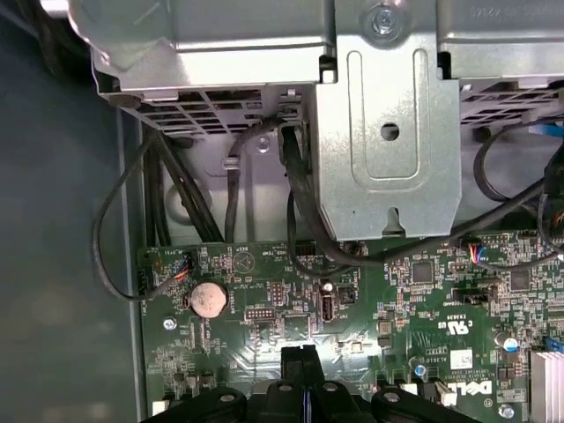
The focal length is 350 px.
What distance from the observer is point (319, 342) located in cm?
20.2

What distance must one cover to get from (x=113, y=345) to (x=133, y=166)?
0.291ft

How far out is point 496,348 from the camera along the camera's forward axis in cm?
20.4

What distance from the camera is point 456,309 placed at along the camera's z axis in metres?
0.203

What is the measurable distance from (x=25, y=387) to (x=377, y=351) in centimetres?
16.8

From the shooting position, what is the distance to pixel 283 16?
0.375 ft

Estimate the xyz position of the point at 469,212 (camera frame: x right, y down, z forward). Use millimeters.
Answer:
(116, -1, 213)

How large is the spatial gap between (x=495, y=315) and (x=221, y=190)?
178mm

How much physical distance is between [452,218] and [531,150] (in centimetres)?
14.3

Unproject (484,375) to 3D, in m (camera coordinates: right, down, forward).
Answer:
(0.121, 0.095, 0.205)

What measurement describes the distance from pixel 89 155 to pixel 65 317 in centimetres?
7.0

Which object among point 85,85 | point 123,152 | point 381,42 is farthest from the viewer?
point 123,152

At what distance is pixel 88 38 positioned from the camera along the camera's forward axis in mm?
59

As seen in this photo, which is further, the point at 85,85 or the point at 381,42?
the point at 85,85

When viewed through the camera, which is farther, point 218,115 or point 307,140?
point 218,115

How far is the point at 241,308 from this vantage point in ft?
0.657

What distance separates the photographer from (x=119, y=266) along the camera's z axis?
18.1 cm

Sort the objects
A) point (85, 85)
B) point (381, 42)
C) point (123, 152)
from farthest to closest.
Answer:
1. point (123, 152)
2. point (85, 85)
3. point (381, 42)

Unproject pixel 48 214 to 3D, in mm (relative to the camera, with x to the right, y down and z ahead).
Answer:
(-85, 0, 128)

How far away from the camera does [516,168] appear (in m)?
0.214

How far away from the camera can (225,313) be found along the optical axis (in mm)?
200

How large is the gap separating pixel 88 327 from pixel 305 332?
11.2cm

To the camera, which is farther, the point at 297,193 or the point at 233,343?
the point at 233,343
